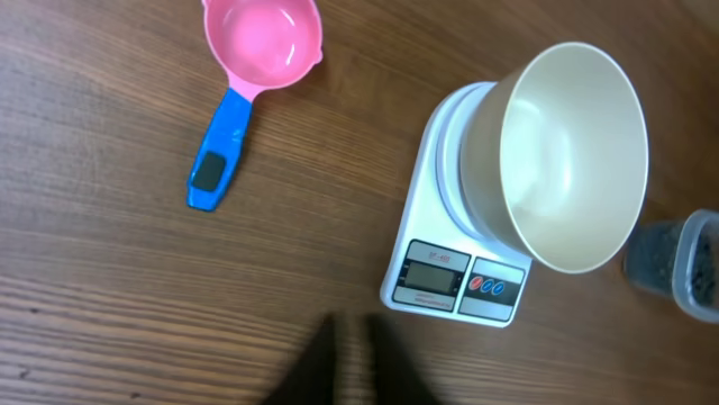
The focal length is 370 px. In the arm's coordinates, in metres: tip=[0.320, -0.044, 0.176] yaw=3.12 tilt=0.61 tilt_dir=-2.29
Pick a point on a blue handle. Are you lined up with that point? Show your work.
Blue handle: at (218, 155)
Where the gripper would land, going straight down: (253, 247)
Gap right in the image ~ -0.025 m
Gap up in the image ~ 0.064 m
Image right, in the arm's axes = (cos(yaw), sin(yaw)) = (cos(3.12), sin(3.12)) = (-1.000, 0.022)
Image up, in the arm's axes = (-sin(yaw), cos(yaw)) = (-0.022, -1.000)
Move = gap right * image right + gap up * image up = -0.025 * (-1.000, 0.022) + 0.064 * (-0.022, -1.000) = (0.024, -0.065) m
Goal = tip + move = (0.320, -0.044) + (0.024, -0.065) = (0.344, -0.109) m
Length of the move = sqrt(0.024**2 + (-0.065)**2) = 0.069 m
Lined up (within 0.02 m)? 0.069 >= 0.02, so no
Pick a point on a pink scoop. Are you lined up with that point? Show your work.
Pink scoop: at (263, 33)
Where the gripper would land, going straight down: (253, 247)
Gap right in the image ~ 0.004 m
Gap up in the image ~ 0.155 m
Image right, in the arm's axes = (cos(yaw), sin(yaw)) = (cos(3.12), sin(3.12)) = (-1.000, 0.022)
Image up, in the arm's axes = (-sin(yaw), cos(yaw)) = (-0.022, -1.000)
Move = gap right * image right + gap up * image up = 0.004 * (-1.000, 0.022) + 0.155 * (-0.022, -1.000) = (-0.007, -0.155) m
Goal = tip + move = (0.320, -0.044) + (-0.007, -0.155) = (0.313, -0.199) m
Length of the move = sqrt((-0.007)**2 + (-0.155)**2) = 0.155 m
Lined up (within 0.02 m)? 0.155 >= 0.02, so no
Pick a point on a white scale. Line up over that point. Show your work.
White scale: at (455, 279)
Where the gripper would land, going straight down: (253, 247)
Gap right in the image ~ 0.173 m
Gap up in the image ~ -0.033 m
Image right, in the arm's axes = (cos(yaw), sin(yaw)) = (cos(3.12), sin(3.12)) = (-1.000, 0.022)
Image up, in the arm's axes = (-sin(yaw), cos(yaw)) = (-0.022, -1.000)
Move = gap right * image right + gap up * image up = 0.173 * (-1.000, 0.022) + (-0.033) * (-0.022, -1.000) = (-0.172, 0.037) m
Goal = tip + move = (0.320, -0.044) + (-0.172, 0.037) = (0.148, -0.007) m
Length of the move = sqrt((-0.172)**2 + 0.037**2) = 0.176 m
Already lined up (within 0.02 m)? 0.176 >= 0.02, so no
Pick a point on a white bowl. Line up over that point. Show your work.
White bowl: at (555, 153)
Where the gripper would land, going straight down: (253, 247)
Gap right in the image ~ 0.261 m
Gap up in the image ~ 0.082 m
Image right, in the arm's axes = (cos(yaw), sin(yaw)) = (cos(3.12), sin(3.12)) = (-1.000, 0.022)
Image up, in the arm's axes = (-sin(yaw), cos(yaw)) = (-0.022, -1.000)
Move = gap right * image right + gap up * image up = 0.261 * (-1.000, 0.022) + 0.082 * (-0.022, -1.000) = (-0.263, -0.076) m
Goal = tip + move = (0.320, -0.044) + (-0.263, -0.076) = (0.057, -0.120) m
Length of the move = sqrt((-0.263)**2 + (-0.076)**2) = 0.274 m
Already lined up (within 0.02 m)? 0.274 >= 0.02, so no
